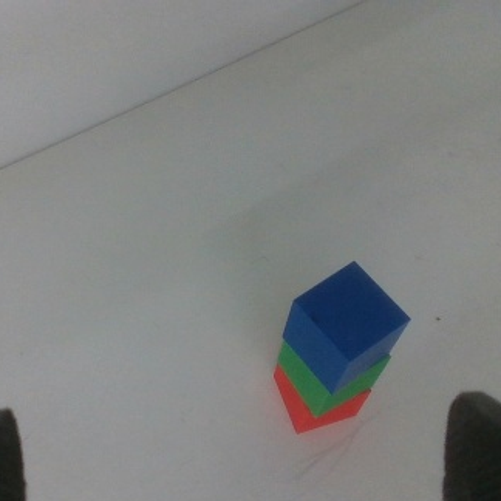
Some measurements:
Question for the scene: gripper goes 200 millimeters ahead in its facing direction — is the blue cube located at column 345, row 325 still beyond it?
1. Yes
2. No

1

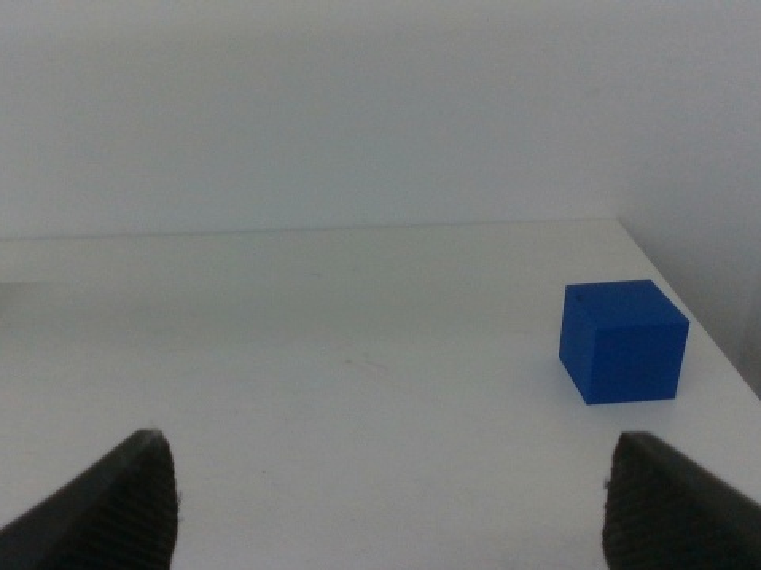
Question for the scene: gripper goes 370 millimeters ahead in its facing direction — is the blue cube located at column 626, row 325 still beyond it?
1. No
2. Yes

1

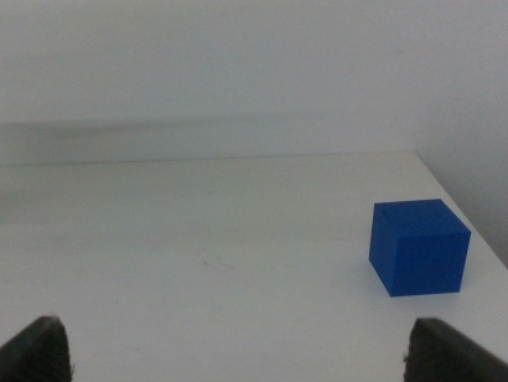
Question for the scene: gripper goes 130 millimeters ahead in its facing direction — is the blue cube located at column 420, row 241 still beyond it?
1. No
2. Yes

2

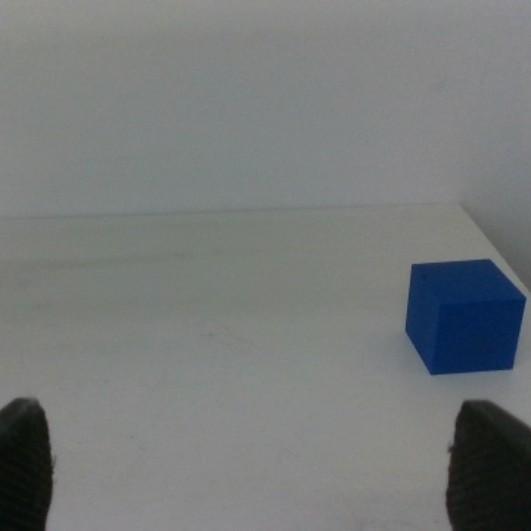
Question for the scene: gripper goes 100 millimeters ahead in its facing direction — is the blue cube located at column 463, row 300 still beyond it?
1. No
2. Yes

2

